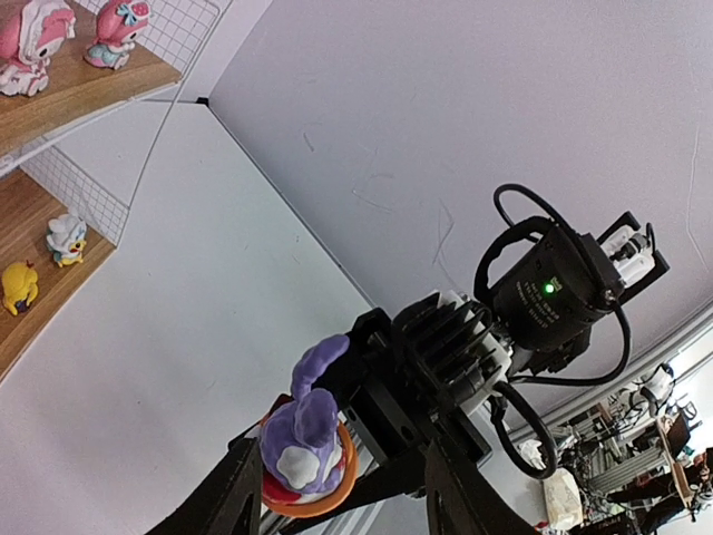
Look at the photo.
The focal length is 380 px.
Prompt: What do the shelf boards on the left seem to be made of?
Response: Wood

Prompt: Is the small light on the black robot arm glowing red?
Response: No, the small light on the arm is glowing green.

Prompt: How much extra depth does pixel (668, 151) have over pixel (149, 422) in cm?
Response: 12.9 centimetres

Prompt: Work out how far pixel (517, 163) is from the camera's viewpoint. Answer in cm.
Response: 59.4 centimetres

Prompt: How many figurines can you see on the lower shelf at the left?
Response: Two figurines

